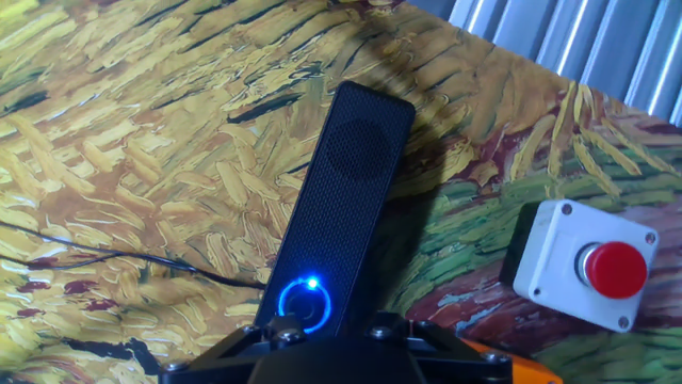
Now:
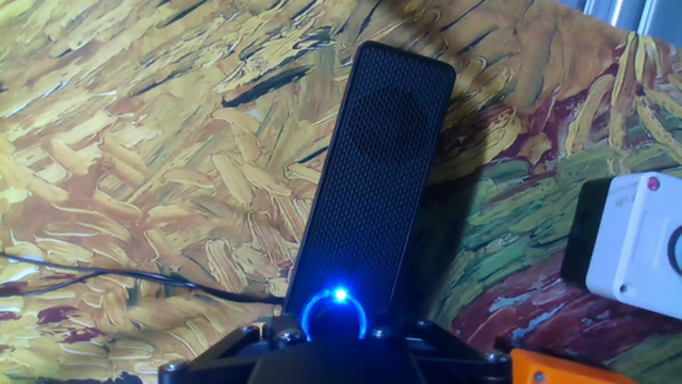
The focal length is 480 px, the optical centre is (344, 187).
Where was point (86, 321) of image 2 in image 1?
[105, 294]
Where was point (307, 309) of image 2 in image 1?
[283, 294]
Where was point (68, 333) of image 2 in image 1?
[89, 302]
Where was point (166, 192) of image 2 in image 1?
[176, 191]
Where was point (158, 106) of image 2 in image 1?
[174, 118]
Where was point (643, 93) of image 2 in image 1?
[579, 132]
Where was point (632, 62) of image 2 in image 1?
[571, 105]
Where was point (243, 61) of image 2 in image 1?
[247, 85]
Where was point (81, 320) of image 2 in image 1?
[100, 293]
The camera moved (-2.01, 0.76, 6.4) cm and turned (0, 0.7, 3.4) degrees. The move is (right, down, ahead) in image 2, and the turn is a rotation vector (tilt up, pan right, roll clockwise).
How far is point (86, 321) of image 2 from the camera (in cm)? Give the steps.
In image 1: (105, 294)
Lens distortion: small
Without the rotation = (105, 294) rotated by (0, -0.7, -3.4) degrees = (104, 309)
Parallax in x = 104 − 86 = 18 px
Pixels from centre = 104 − 344 = -240 px
Depth = (focal length × move right − pixels from centre × move ahead) ÷ parallax = (480 × (-2.01) − (-240) × 6.4) ÷ 18 = (-964.8 − (-1536)) ÷ 18 = 571.2 ÷ 18 = 31.7 cm
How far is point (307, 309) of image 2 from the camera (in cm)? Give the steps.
In image 1: (283, 294)
Lens distortion: small
Without the rotation = (283, 294) rotated by (0, -0.7, -3.4) degrees = (284, 298)
Parallax in x = 284 − 307 = -23 px
Pixels from centre = 284 − 344 = -60 px
Depth = (focal length × move right − pixels from centre × move ahead) ÷ parallax = (480 × (-2.01) − (-60) × 6.4) ÷ (-23) = (-964.8 − (-384)) ÷ (-23) = -580.8 ÷ (-23) = 25.3 cm
